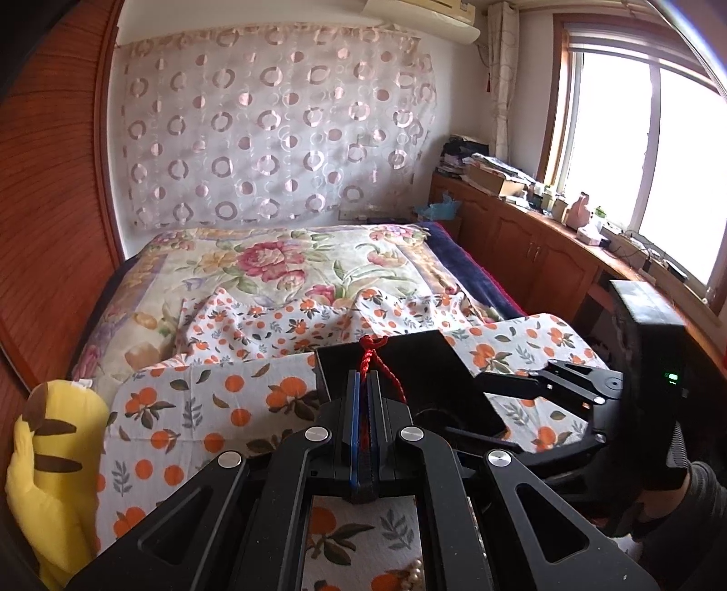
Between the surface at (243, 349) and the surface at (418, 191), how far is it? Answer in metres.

around 1.94 meters

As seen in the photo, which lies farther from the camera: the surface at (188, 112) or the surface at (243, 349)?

the surface at (188, 112)

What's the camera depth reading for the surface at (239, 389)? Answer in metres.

around 0.26 meters

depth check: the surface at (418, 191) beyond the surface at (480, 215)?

yes

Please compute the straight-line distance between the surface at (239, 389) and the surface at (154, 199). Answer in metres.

around 1.98 meters

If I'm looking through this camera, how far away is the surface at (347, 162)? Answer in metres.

around 1.80 meters

